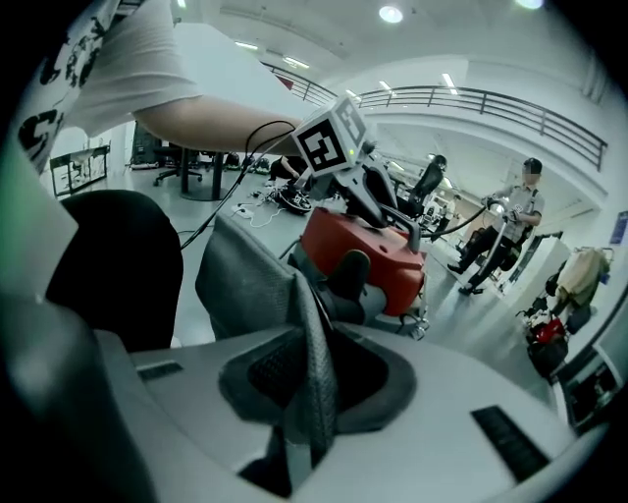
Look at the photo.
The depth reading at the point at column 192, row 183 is one thousand four hundred sixty-three millimetres.
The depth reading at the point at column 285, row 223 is one thousand two hundred thirty millimetres.
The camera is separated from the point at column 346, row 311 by one hundred thirty-seven millimetres.
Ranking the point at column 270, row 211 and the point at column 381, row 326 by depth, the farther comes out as the point at column 270, row 211.
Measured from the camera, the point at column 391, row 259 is one hundred fifty-two millimetres away.
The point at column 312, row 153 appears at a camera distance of one hundred sixty-eight millimetres.
